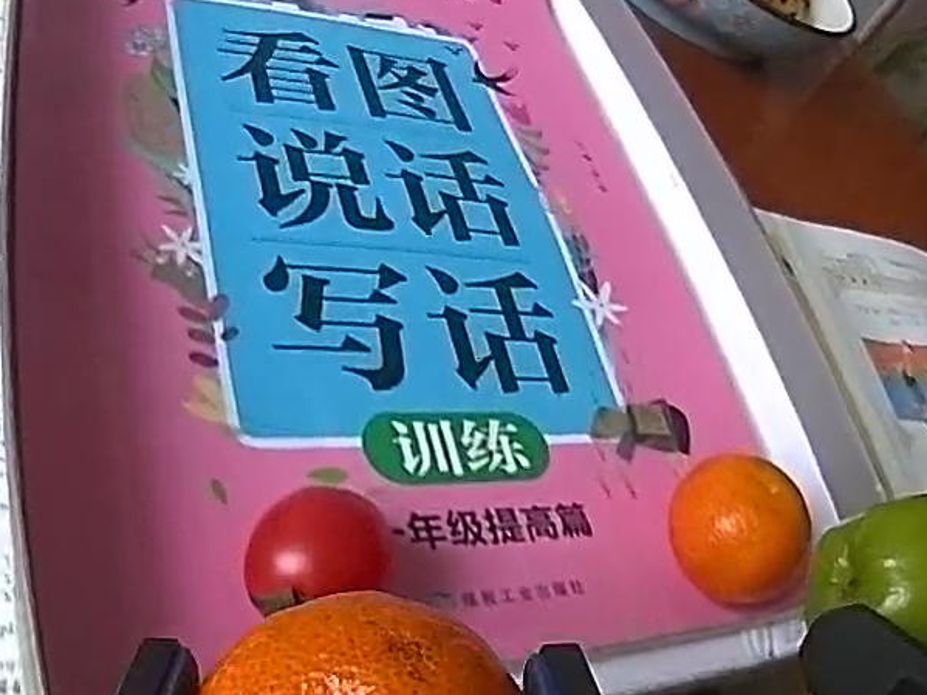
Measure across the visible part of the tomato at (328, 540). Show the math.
Actual size ≈ 2.8 cm
Edges: (245, 558), (388, 528)
Size in pixels = √((388 - 245)² + (558 - 528)²) = 146 px
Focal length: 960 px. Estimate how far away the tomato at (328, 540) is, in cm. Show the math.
Distance from the camera = focal length × actual size / size in pixels = 960 × 2.8 / 146 = 18.4 cm
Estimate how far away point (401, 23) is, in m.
0.324
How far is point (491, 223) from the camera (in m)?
0.279
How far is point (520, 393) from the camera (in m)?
0.250
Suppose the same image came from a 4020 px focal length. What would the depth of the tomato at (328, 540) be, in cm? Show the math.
Distance from the camera = focal length × actual size / size in pixels = 4020 × 2.8 / 146 = 77.1 cm
